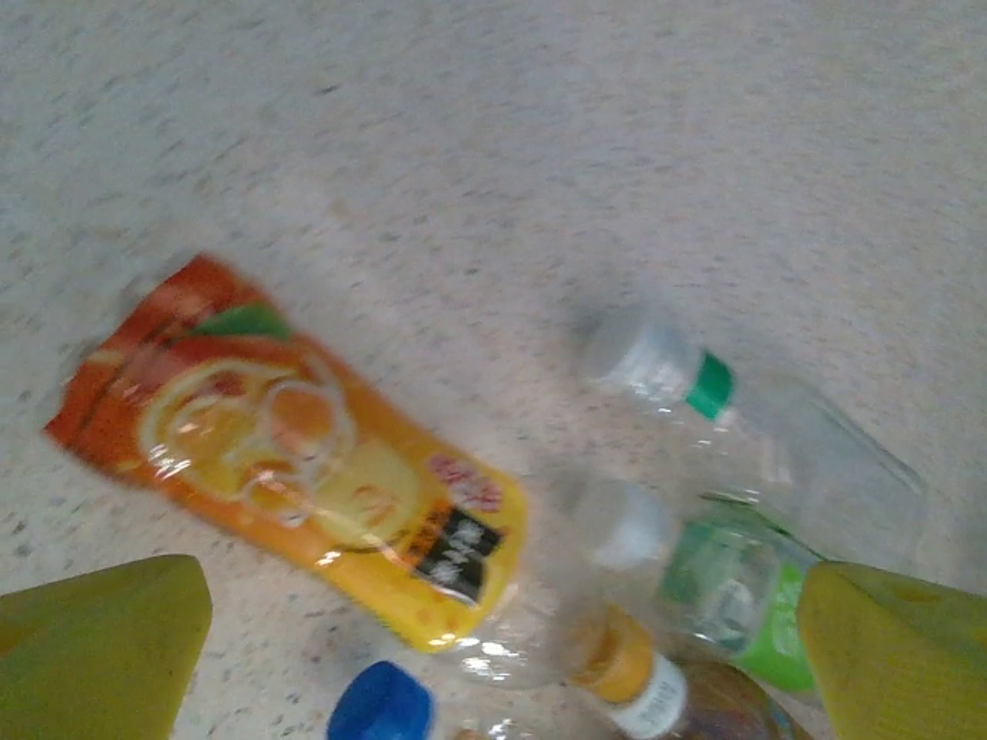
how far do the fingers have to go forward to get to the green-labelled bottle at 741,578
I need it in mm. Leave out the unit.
102

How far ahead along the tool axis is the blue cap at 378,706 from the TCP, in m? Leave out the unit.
0.046

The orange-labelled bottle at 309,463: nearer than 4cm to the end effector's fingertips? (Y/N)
N

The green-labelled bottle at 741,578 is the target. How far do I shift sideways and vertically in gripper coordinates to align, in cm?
right: 9.2; down: 10.3

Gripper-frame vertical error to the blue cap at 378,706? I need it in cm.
down: 10.0

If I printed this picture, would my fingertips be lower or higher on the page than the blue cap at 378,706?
higher

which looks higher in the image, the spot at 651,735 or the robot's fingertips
the robot's fingertips

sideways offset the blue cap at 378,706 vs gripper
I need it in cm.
left: 3.7

